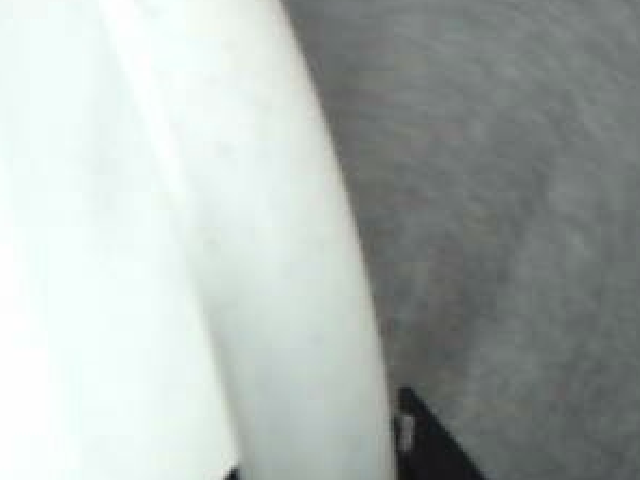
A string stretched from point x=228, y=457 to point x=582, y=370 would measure 8 centimeters.
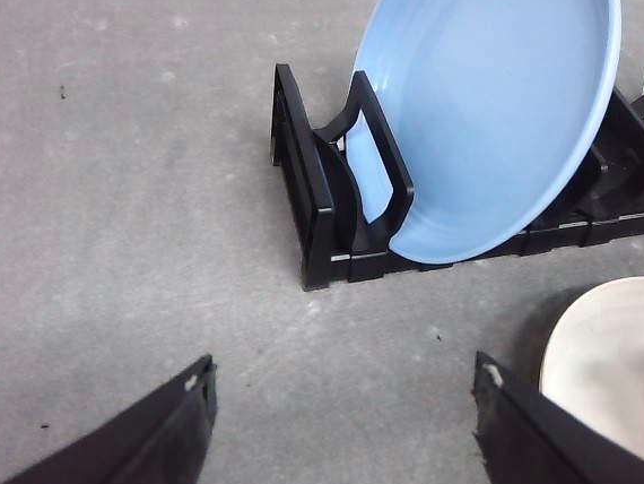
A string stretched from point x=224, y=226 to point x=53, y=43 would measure 23 centimeters.
